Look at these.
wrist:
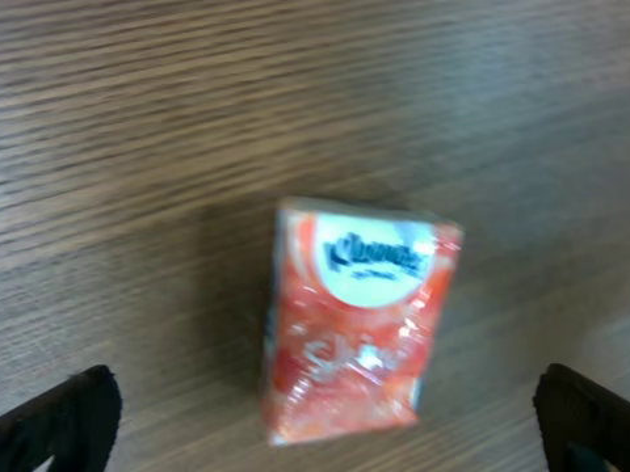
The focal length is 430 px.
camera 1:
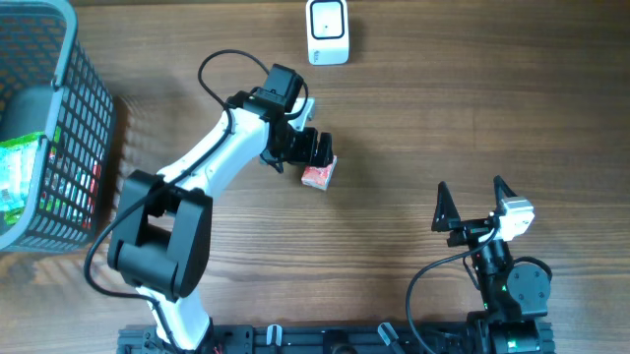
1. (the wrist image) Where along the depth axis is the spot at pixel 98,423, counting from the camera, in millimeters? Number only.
89
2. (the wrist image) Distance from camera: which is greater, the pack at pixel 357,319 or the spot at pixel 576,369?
spot at pixel 576,369
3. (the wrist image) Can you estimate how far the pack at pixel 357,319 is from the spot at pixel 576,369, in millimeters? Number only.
155
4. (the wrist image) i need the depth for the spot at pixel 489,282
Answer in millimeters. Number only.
173
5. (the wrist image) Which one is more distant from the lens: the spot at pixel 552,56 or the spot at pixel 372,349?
spot at pixel 552,56
